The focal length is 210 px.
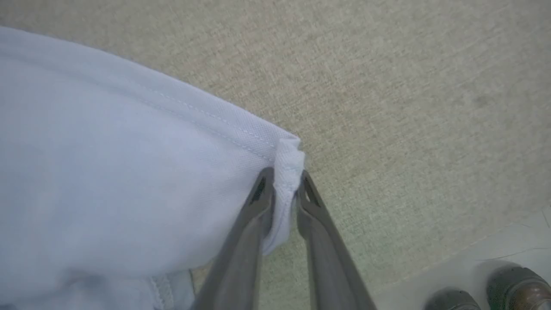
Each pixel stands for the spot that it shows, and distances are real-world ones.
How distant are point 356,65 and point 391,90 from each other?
2.2 cm

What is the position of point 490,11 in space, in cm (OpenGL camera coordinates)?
(11.3, 7.4, -10.3)

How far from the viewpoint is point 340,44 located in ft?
0.356

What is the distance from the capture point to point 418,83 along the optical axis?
4.16 inches

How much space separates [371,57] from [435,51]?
0.107ft

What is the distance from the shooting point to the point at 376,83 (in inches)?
4.22

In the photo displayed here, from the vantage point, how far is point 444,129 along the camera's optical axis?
10.5 centimetres

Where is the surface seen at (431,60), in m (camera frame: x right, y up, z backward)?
(0.080, 0.047, -0.105)

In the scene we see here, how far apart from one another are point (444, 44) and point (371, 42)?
1.44 inches

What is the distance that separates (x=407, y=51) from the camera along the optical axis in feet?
0.349

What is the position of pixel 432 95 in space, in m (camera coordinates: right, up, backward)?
(0.080, 0.029, -0.105)

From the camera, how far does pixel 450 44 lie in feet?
0.342

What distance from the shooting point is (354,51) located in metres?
0.108

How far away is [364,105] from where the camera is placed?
4.16 inches

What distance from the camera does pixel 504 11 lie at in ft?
0.335

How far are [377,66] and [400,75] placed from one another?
1.2 centimetres

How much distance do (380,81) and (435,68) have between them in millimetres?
29
